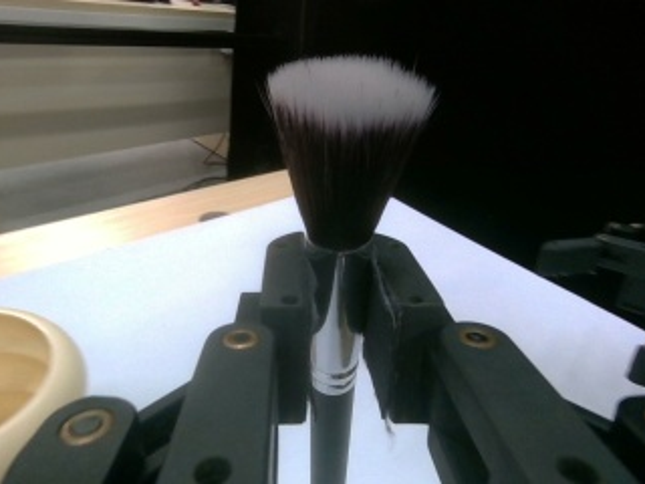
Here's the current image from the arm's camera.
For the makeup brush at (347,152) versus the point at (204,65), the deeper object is the point at (204,65).
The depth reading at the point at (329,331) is 9.4 centimeters.
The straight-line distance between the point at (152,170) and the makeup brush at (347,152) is 194.8 centimeters.
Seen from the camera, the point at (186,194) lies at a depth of 58.1 centimeters.
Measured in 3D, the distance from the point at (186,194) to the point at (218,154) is 161.0 centimeters.
